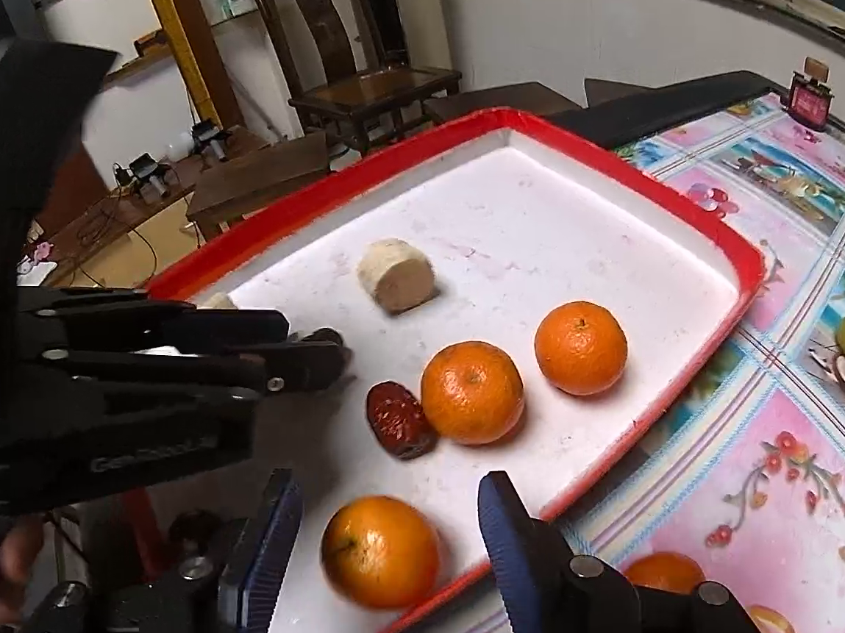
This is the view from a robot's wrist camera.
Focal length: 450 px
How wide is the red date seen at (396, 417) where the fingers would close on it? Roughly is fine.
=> Probably around 19 mm.
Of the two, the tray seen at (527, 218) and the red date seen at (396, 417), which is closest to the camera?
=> Closer: the red date
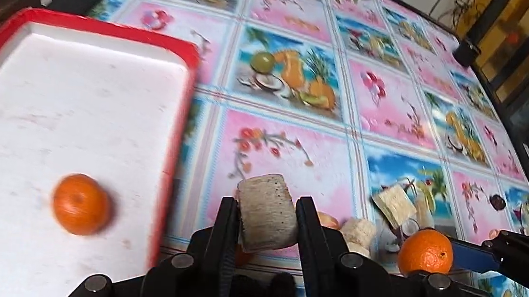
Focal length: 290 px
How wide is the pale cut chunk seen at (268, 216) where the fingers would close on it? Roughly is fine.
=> Probably around 21 mm.
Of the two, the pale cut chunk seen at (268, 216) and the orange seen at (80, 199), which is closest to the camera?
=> Closer: the pale cut chunk
